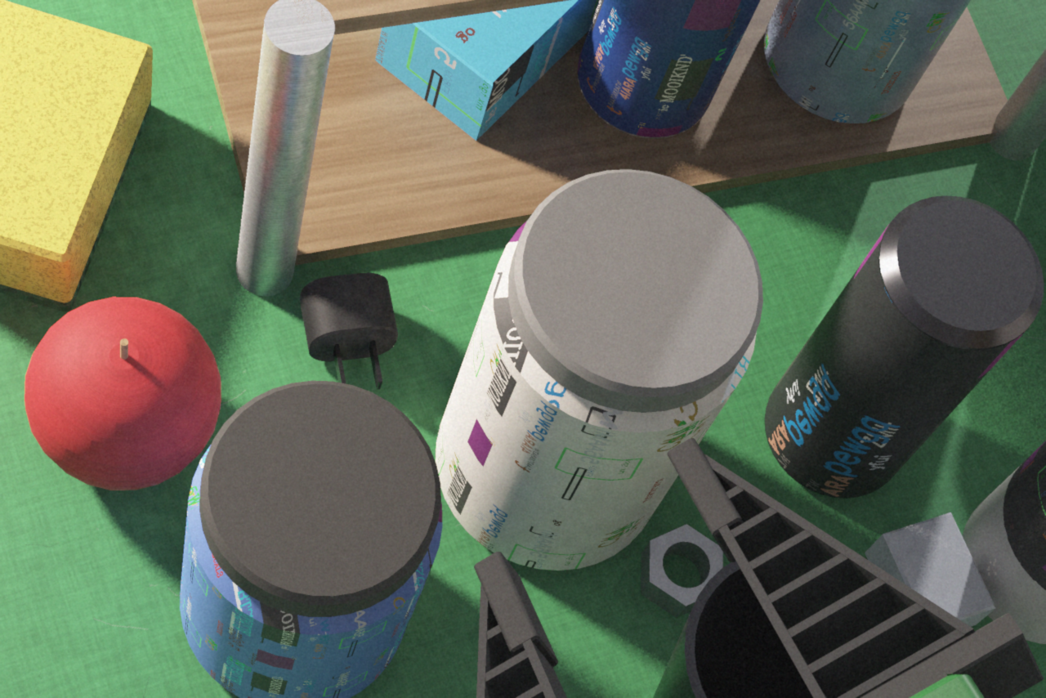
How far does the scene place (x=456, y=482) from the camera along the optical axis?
0.687 m

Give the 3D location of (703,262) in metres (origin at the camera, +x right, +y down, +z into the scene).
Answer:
(0.052, -0.025, 0.599)

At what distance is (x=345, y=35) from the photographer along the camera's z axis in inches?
30.58

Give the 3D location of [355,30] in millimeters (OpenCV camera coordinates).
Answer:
(-50, -94, 610)

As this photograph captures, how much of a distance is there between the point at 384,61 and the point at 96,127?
0.119m

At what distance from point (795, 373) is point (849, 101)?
127 millimetres

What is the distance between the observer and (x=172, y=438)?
2.152ft

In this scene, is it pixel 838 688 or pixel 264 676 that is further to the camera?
pixel 264 676

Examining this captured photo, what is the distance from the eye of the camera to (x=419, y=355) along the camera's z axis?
73.4 cm

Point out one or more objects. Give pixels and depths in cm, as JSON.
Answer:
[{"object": "can", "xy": [903, 345], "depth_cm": 63.4}]

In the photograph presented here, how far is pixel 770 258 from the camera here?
77.7 cm

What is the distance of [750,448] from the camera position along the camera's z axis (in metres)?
0.741

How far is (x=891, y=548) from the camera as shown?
0.711 metres

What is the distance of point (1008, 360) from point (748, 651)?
177mm

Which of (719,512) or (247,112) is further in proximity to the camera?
(247,112)

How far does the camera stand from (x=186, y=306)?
72.6cm

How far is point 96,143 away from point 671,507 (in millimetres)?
236

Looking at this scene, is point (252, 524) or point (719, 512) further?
point (252, 524)
